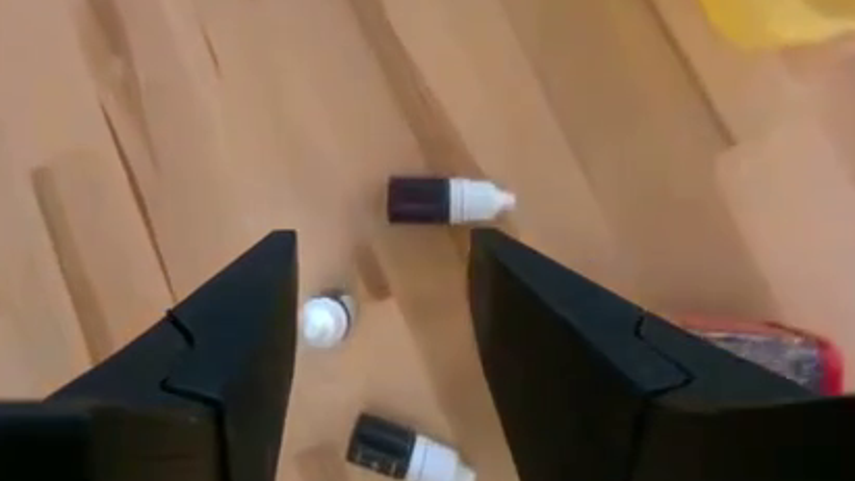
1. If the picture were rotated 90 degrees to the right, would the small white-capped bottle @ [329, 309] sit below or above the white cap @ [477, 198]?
Above.
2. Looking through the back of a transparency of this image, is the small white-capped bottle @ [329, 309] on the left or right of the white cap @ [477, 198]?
Right.
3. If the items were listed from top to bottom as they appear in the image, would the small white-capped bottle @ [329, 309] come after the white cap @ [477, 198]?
Yes.
